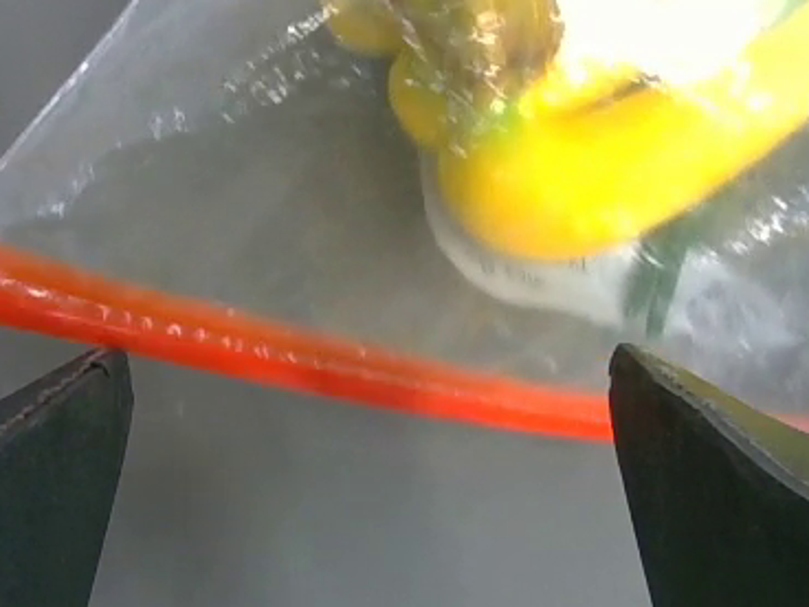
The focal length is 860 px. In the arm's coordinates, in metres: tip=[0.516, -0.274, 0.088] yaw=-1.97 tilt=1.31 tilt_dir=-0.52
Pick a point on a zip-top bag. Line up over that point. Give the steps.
Zip-top bag: at (306, 190)
Where the gripper would land: (259, 433)
Offset right in the picture: about 0.008 m
Offset up in the picture: about 0.062 m
Picture right, in the arm's axes = (cos(yaw), sin(yaw)) = (cos(-1.97), sin(-1.97)) = (-0.389, -0.921)
Picture up, in the arm's axes = (-sin(yaw), cos(yaw)) = (0.921, -0.389)
Move = offset right * picture right + offset up * picture up = 0.008 * (-0.389, -0.921) + 0.062 * (0.921, -0.389) = (0.054, -0.031) m
New position = tip + move = (0.516, -0.274) + (0.054, -0.031) = (0.570, -0.305) m
Length of the move = sqrt(0.054^2 + (-0.031)^2) = 0.062 m
Lined up already (within 0.02 m)? 0.062 >= 0.02, so no
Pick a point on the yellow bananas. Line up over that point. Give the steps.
Yellow bananas: at (660, 113)
Where the gripper would land: (259, 433)
Offset right in the picture: about 0.075 m
Offset up in the picture: about 0.070 m
Picture right, in the arm's axes = (cos(yaw), sin(yaw)) = (cos(-1.97), sin(-1.97)) = (-0.389, -0.921)
Picture up, in the arm's axes = (-sin(yaw), cos(yaw)) = (0.921, -0.389)
Move = offset right * picture right + offset up * picture up = 0.075 * (-0.389, -0.921) + 0.070 * (0.921, -0.389) = (0.035, -0.096) m
New position = tip + move = (0.516, -0.274) + (0.035, -0.096) = (0.551, -0.370) m
Length of the move = sqrt(0.035^2 + (-0.096)^2) = 0.102 m
Lined up already (within 0.02 m)? 0.102 >= 0.02, so no
